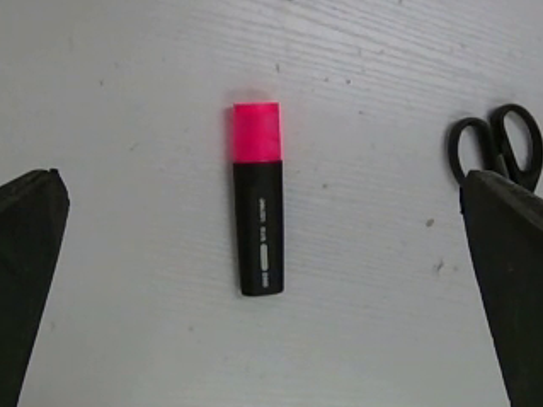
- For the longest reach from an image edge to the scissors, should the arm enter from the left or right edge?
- Left
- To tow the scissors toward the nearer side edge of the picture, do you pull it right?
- Yes
